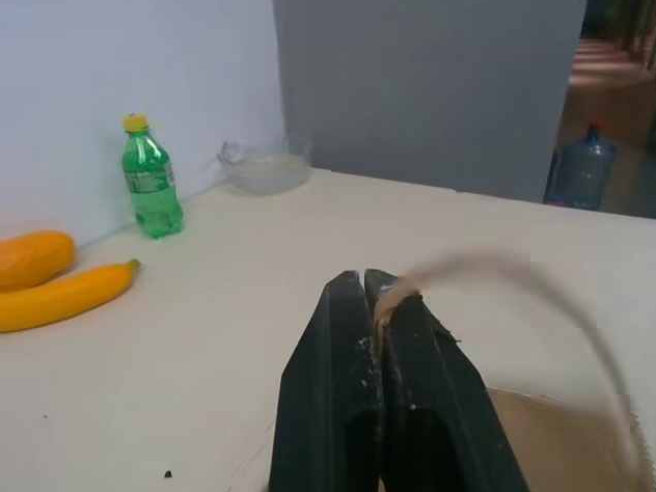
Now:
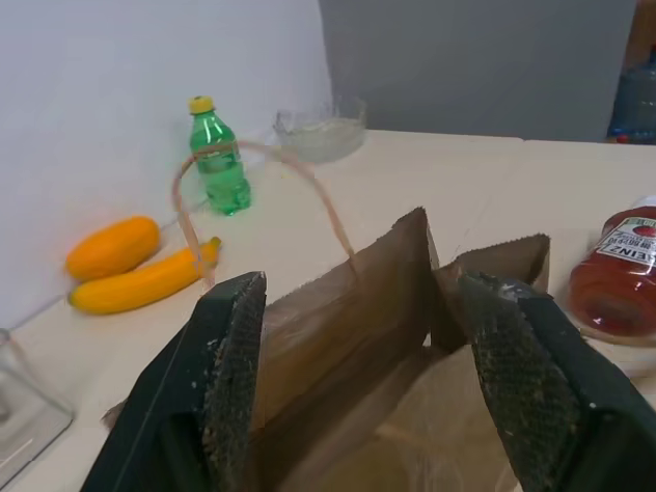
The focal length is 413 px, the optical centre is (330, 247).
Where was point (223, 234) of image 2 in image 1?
[146, 257]
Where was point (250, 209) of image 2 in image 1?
[181, 235]
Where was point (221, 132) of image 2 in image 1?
[155, 153]
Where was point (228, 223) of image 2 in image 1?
[154, 247]
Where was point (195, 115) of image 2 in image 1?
[130, 134]
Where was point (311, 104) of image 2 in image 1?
[262, 139]
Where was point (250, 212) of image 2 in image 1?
[181, 238]
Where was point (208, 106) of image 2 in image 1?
[141, 124]
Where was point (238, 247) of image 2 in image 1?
[157, 272]
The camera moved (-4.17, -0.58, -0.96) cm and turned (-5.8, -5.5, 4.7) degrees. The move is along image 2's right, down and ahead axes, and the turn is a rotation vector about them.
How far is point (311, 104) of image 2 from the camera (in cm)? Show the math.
Match in image 1: (262, 139)
Lens distortion: small
Without the rotation = (262, 139) rotated by (5.8, 5.5, -4.7) degrees = (290, 99)
Shift in x = 290 - 311 = -21 px
Pixels from centre = 290 - 330 = -40 px
Depth = (focal length * move right - pixels from centre * move ahead) / shift = (413 * (-4.17) - (-40) * (-0.96)) / (-21) = (-1722.21 - 38.4) / (-21) = -1760.61 / (-21) = 83.8 cm
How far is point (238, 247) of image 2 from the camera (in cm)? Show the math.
Match in image 1: (157, 272)
Lens distortion: small
Without the rotation = (157, 272) rotated by (5.8, 5.5, -4.7) degrees = (203, 242)
Shift in x = 203 - 238 = -35 px
Pixels from centre = 203 - 330 = -127 px
Depth = (focal length * move right - pixels from centre * move ahead) / shift = (413 * (-4.17) - (-127) * (-0.96)) / (-35) = (-1722.21 - 121.92) / (-35) = -1844.13 / (-35) = 52.7 cm
